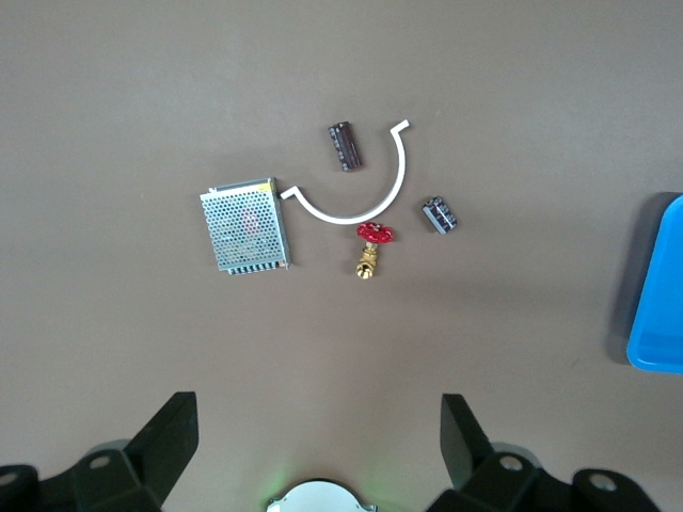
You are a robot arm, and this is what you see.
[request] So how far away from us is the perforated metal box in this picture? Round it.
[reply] The perforated metal box sits about 56 cm away.
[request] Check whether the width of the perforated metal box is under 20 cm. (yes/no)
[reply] yes
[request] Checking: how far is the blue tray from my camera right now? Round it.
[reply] 63 cm from the camera.
